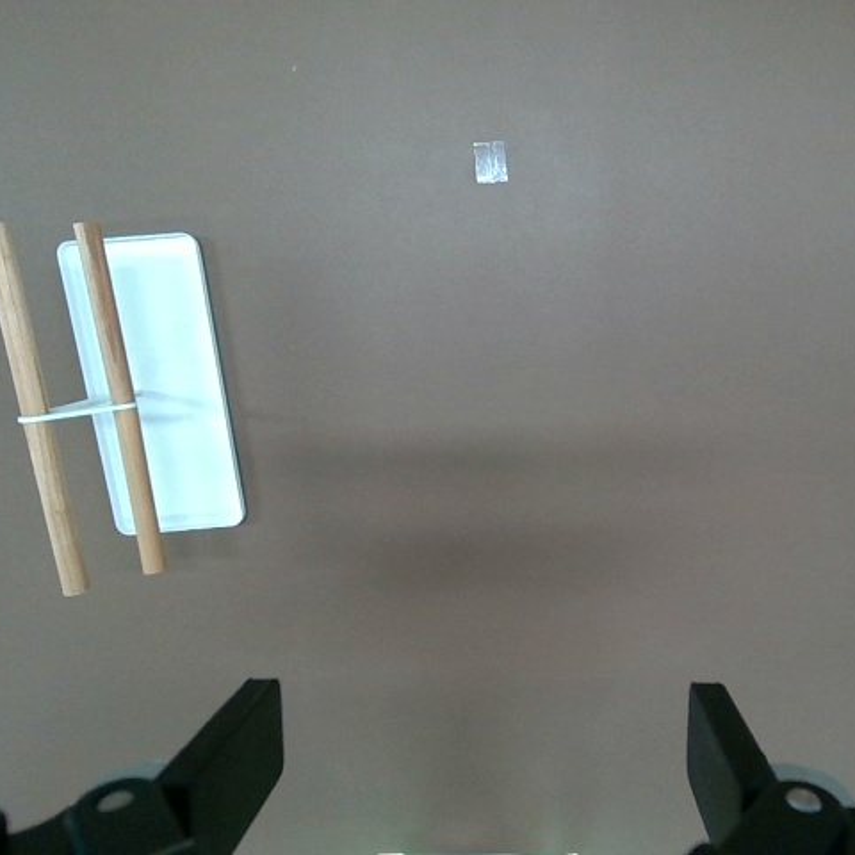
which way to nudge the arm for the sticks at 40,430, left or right left
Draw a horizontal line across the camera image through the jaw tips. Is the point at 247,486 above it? yes
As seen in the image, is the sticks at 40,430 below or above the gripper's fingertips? above
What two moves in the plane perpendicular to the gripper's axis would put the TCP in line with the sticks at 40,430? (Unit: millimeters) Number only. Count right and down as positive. (-303, -41)
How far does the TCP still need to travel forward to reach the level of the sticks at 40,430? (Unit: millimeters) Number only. 276
